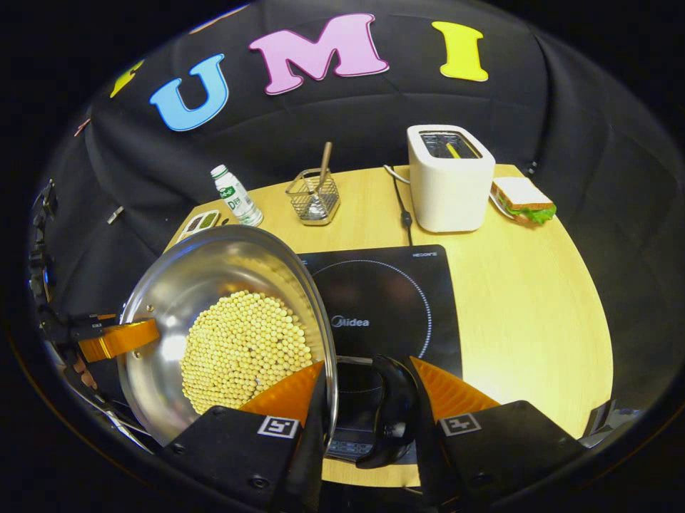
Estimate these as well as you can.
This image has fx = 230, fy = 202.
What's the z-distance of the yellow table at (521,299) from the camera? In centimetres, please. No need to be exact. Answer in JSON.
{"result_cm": 27}
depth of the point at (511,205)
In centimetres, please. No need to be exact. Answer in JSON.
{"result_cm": 34}
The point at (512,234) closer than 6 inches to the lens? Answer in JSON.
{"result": false}
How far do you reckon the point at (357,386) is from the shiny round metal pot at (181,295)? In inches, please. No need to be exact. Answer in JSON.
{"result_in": 9}
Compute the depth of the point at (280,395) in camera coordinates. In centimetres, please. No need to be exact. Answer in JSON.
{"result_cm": 9}
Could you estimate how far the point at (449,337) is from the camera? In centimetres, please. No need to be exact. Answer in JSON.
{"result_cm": 23}
